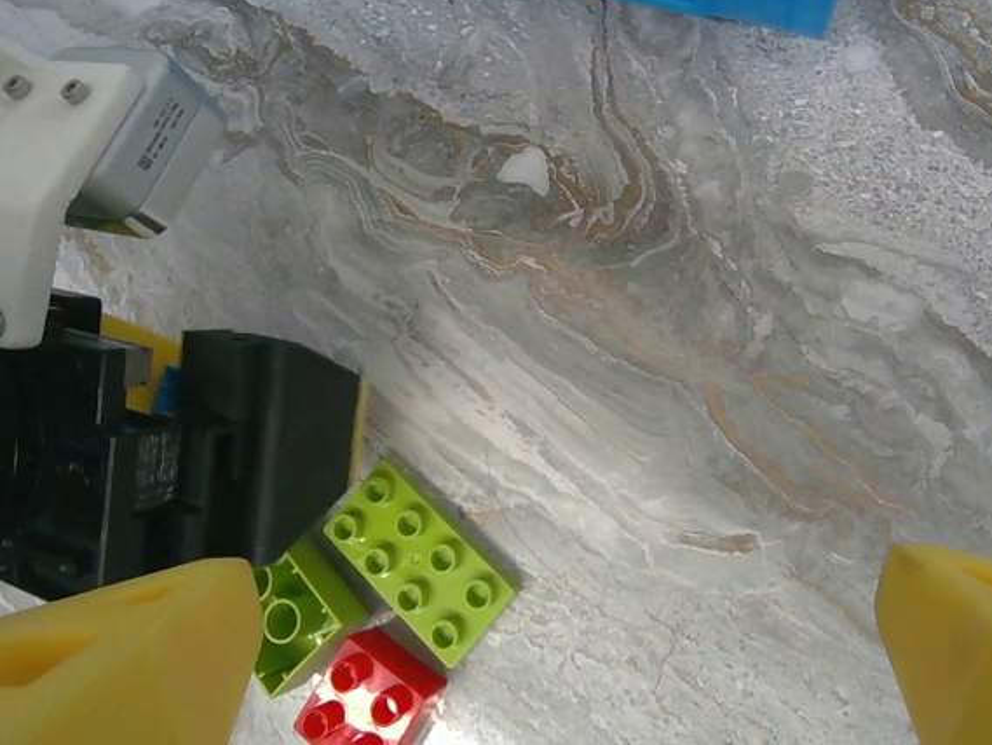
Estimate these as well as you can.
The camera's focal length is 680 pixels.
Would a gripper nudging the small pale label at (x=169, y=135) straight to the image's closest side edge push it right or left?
left
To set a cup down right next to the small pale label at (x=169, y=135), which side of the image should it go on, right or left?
left
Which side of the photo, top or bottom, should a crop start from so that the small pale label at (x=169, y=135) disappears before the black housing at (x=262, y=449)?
top
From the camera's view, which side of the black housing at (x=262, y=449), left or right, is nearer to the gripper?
right
